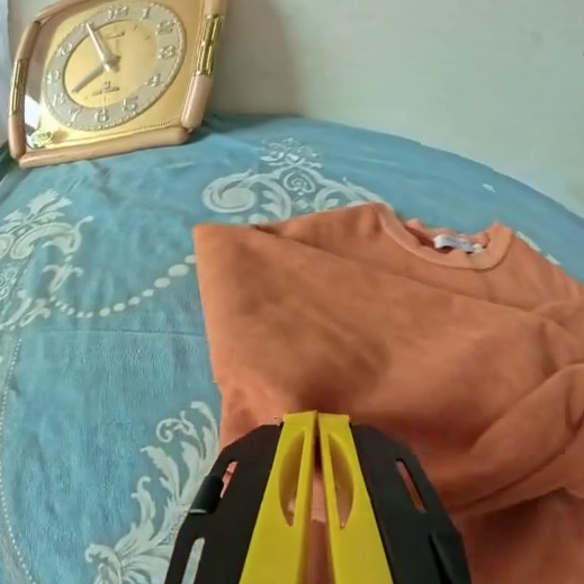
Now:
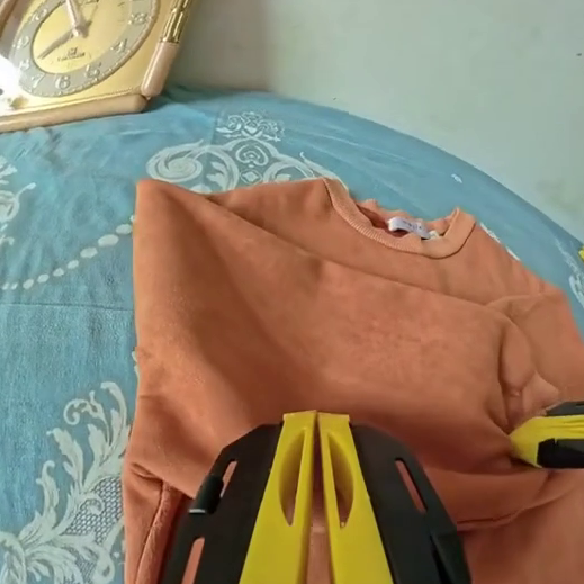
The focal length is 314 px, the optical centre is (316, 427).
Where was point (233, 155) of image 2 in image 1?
[282, 184]
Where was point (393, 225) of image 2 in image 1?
[439, 243]
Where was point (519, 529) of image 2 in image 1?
[575, 525]
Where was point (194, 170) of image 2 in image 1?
[248, 200]
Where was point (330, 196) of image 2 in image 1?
[379, 219]
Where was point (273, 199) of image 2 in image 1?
[328, 227]
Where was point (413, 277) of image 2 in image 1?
[463, 292]
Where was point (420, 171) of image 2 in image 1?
[455, 185]
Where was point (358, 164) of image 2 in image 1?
[397, 184]
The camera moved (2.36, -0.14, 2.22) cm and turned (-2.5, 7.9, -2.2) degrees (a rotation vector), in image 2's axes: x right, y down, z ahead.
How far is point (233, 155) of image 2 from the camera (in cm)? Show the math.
Match in image 1: (282, 184)
Lens distortion: too large to triangulate
Depth: about 28.3 cm
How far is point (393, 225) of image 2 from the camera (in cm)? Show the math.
Match in image 1: (439, 243)
Lens distortion: too large to triangulate
Depth: about 30.4 cm
